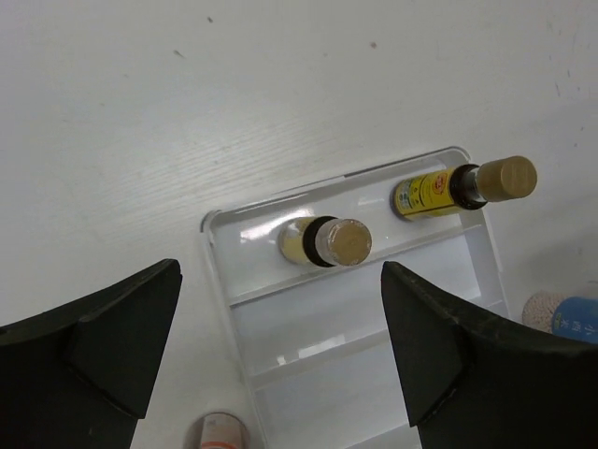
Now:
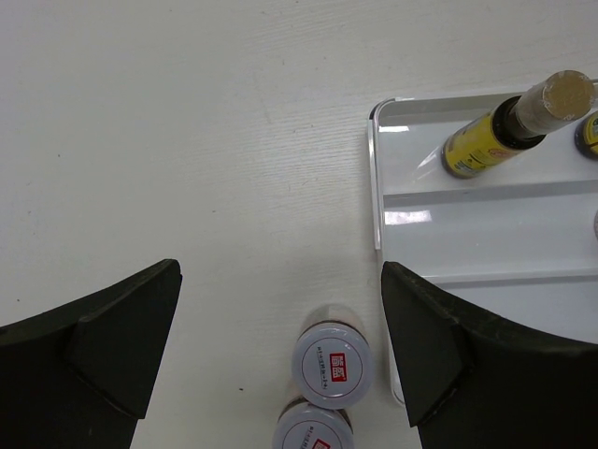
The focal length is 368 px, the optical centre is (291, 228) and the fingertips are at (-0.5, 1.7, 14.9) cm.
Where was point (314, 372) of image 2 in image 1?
out of view
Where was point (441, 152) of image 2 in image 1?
[277, 240]
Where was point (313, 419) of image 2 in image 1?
out of view
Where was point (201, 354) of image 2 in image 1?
out of view
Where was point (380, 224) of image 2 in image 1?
[231, 327]
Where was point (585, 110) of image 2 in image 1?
[366, 254]
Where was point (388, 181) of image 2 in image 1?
[234, 281]
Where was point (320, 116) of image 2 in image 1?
[155, 224]
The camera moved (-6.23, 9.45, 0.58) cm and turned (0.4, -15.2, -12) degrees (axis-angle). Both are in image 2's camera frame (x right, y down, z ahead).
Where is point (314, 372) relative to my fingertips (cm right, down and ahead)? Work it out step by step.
Match in image 1: out of view, so can't triangulate
Depth by eye ≈ 26.9 cm
Right of the camera = (x − centre x) × depth ÷ focal length = (314 − 291) × 26.9 ÷ 368 = 1.7 cm
Down from the camera = (y − centre y) × depth ÷ focal length = (372 − 228) × 26.9 ÷ 368 = 10.5 cm
Offset = (right, down, depth) − fingertips = (1.7, 10.5, 26.9) − (-0.5, 1.7, 14.9) = (2.2, 8.8, 12.0) cm
Between the fingers? no
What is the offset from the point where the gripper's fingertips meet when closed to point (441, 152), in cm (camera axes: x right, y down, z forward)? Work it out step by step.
Match in image 1: (277, 240)
Lens distortion: small
Without the rotation = (277, 240) rotated by (-0.4, 15.2, 12) degrees = (373, 250)
Parallax in y = 250 − 152 = 98 px
Pixels from centre = 250 − 228 = 22 px
Depth = (focal length × move down − pixels from centre × move ahead) ÷ parallax = (368 × 9.45 − 22 × 0.58) ÷ 98 = (3477.6 − 12.76) ÷ 98 = 3464.84 ÷ 98 = 35.4 cm
Right of the camera = (x − centre x) × depth ÷ focal length = (441 − 291) × 35.4 ÷ 368 = 14.4 cm
Down from the camera = (y − centre y) × depth ÷ focal length = (152 − 228) × 35.4 ÷ 368 = -7.3 cm
Offset = (right, down, depth) − fingertips = (14.4, -7.3, 35.4) − (-0.5, 1.7, 14.9) = (14.9, -9.0, 20.5) cm
Between the fingers? no
